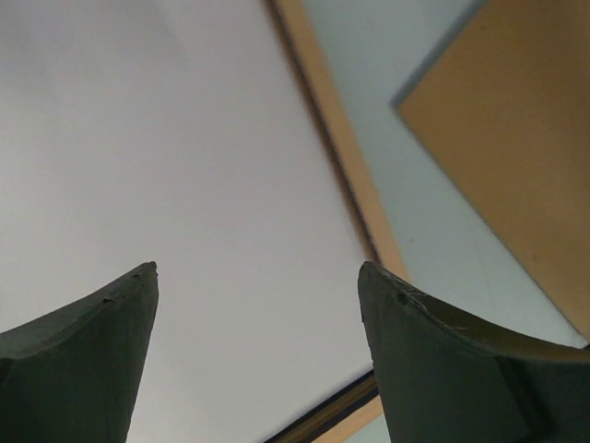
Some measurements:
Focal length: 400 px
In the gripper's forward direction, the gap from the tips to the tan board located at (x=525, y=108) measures 19.9 cm.
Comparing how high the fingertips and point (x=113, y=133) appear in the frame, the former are lower.
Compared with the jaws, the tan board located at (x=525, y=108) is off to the right.
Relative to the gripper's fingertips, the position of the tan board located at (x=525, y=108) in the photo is higher.
